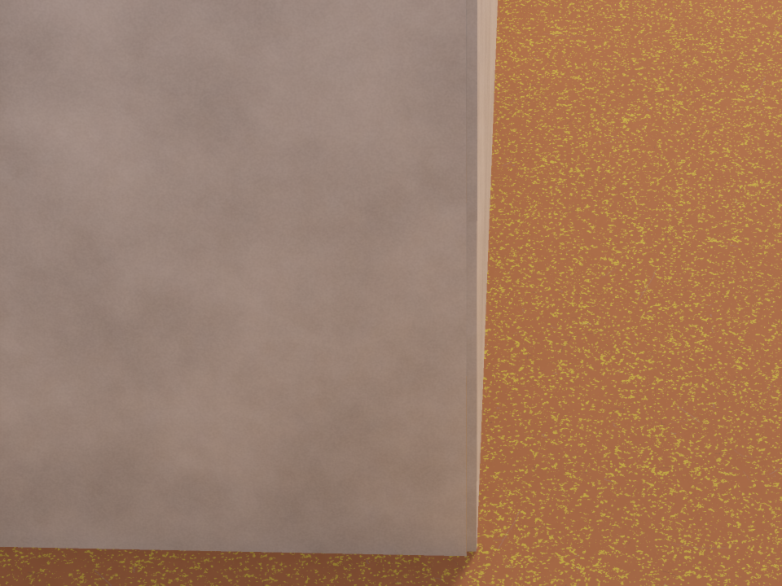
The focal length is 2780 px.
1. Estimate the distance from the camera to the point at (155,21). Roughly is fine. Say it as you would aloud.
eighty-seven centimetres
2. Checking: how far is the point at (550,300) from my camera right now? Roughly is fine. Say it as you would aloud.
one hundred eleven centimetres
3. Camera distance of the point at (314,553)? Roughly is fine. Say it as you would aloud.
ninety-nine centimetres
4. By how much does the camera's distance to the point at (771,141) exceed its distance to the point at (125,43)? Roughly is fine. Say it as you would aloud.
thirty-four centimetres
5. Can you estimate how far the point at (771,141) is from the point at (323,277)? Roughly is fine. Say it as you would aloud.
thirty-five centimetres
6. does the camera sit more than 40 centimetres from the point at (323,277)
(yes/no)
yes
